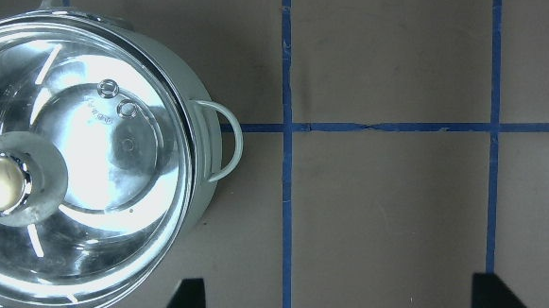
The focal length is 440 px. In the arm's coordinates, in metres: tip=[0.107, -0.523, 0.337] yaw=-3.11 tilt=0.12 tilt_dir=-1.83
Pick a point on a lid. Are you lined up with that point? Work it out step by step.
Lid: at (94, 143)
Going straight down, the gripper lands at: (305, 178)
Error right in the image ≈ -0.214 m
Error up in the image ≈ 0.047 m
Image right, in the arm's axes = (cos(yaw), sin(yaw)) = (cos(-3.11), sin(-3.11)) = (-1.000, -0.032)
Image up, in the arm's axes = (-sin(yaw), cos(yaw)) = (0.032, -1.000)
Move = error right × image right + error up × image up = -0.214 × (-1.000, -0.032) + 0.047 × (0.032, -1.000) = (0.216, -0.040) m
Target = tip + move = (0.107, -0.523) + (0.216, -0.040) = (0.323, -0.563) m
Distance to move = √(0.216² + (-0.040)²) = 0.220 m
Lined up (within 0.02 m)? 0.220 ≥ 0.02, so no
